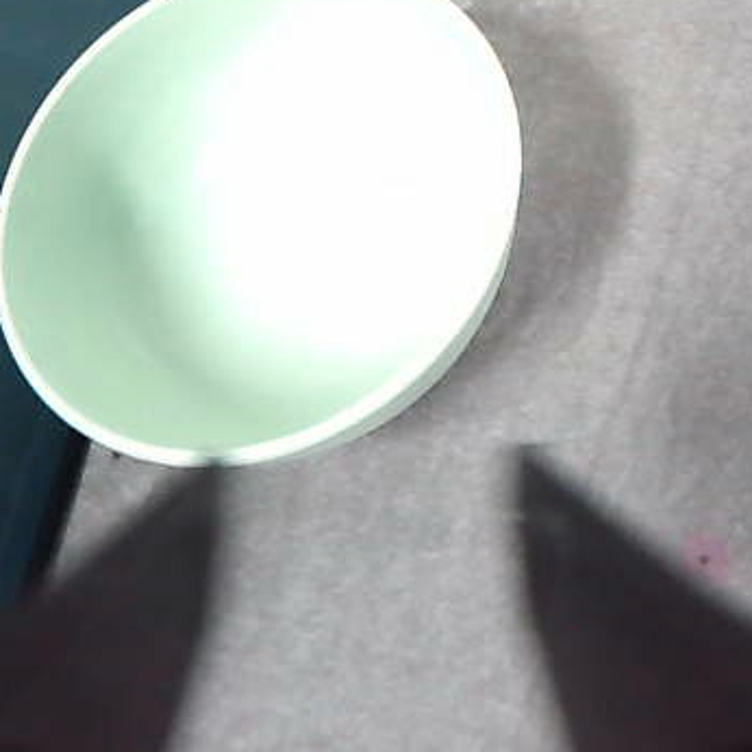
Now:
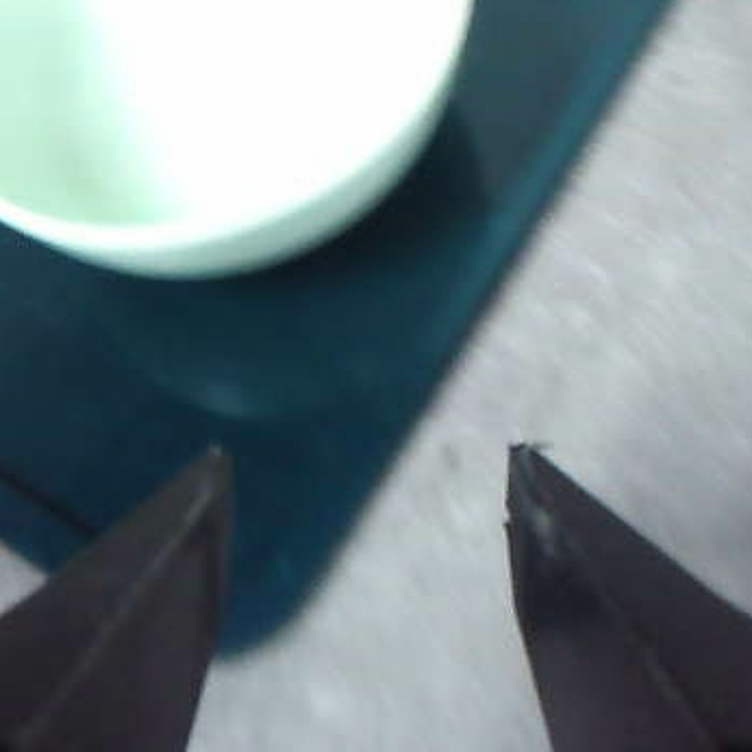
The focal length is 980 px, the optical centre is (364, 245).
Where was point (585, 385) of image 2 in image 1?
[199, 349]
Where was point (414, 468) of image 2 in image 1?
[87, 467]
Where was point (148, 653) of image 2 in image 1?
on the gripper
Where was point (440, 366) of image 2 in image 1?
hidden
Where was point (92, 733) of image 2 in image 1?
on the gripper
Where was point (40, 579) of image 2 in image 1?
out of view
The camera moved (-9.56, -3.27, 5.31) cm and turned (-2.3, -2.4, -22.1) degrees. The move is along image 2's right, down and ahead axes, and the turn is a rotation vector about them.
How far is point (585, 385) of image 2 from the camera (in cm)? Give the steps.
Match in image 1: (199, 349)
Lens distortion: small
With the camera's turn undone = (199, 349) rotated by (2.3, 2.4, 22.1) degrees = (221, 249)
Disparity in x = 221 - 585 = -364 px
Pixels from centre = 221 - 364 = -143 px
Depth = (focal length * move right - pixels from centre * move ahead) / disparity = (980 * (-9.56) - (-143) * 5.31) / (-364) = (-9368.8 - (-759.33)) / (-364) = -8609.47 / (-364) = 23.7 cm
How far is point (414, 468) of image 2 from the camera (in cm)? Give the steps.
Match in image 1: (87, 467)
Lens distortion: small
With the camera's turn undone = (87, 467) rotated by (2.3, 2.4, 22.1) degrees = (77, 314)
Disparity in x = 77 - 414 = -337 px
Pixels from centre = 77 - 364 = -287 px
Depth = (focal length * move right - pixels from centre * move ahead) / disparity = (980 * (-9.56) - (-287) * 5.31) / (-337) = (-9368.8 - (-1523.97)) / (-337) = -7844.83 / (-337) = 23.3 cm
